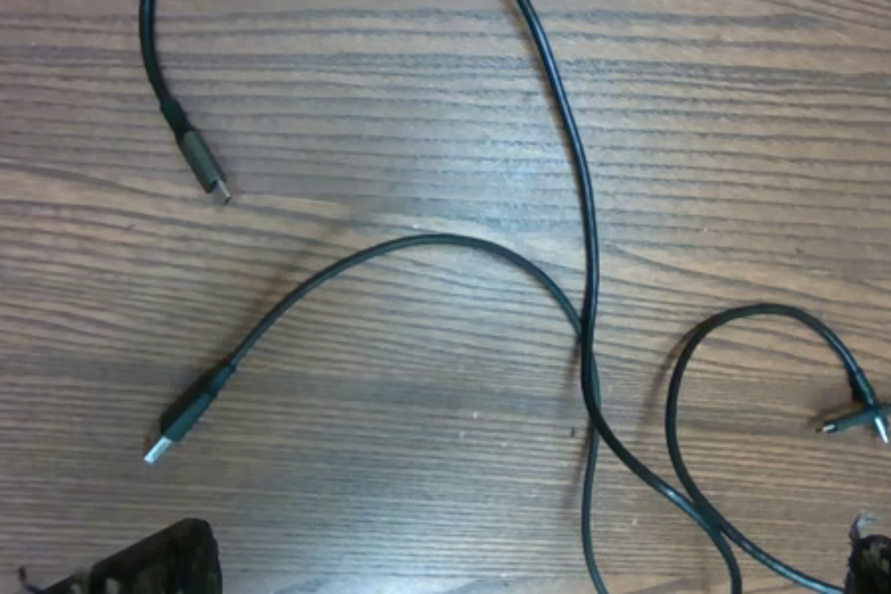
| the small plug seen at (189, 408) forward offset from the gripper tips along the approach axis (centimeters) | 15 |
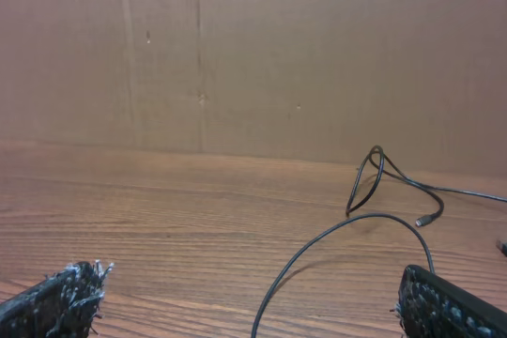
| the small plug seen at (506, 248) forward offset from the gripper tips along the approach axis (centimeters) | 24 |
